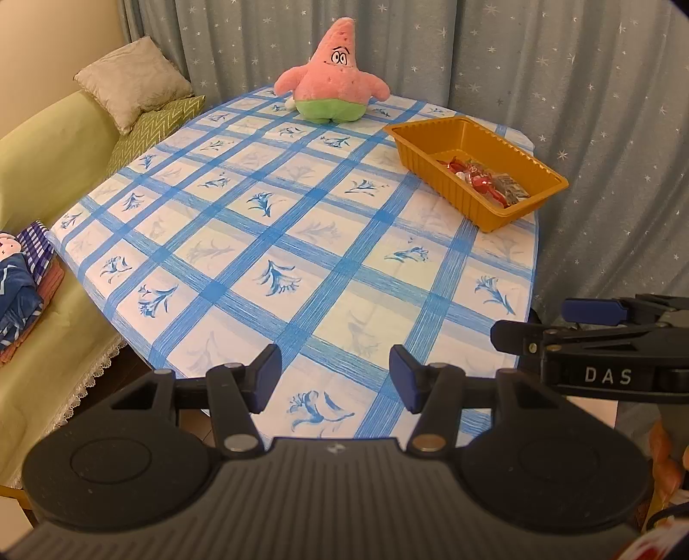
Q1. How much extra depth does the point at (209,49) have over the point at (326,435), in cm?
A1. 79

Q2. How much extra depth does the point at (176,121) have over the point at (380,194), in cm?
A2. 50

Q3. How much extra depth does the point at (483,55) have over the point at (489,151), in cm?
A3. 14

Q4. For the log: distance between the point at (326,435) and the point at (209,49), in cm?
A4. 144

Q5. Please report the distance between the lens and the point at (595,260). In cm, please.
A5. 83

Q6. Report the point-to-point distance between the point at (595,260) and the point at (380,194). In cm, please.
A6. 89

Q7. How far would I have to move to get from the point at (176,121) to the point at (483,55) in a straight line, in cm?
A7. 105

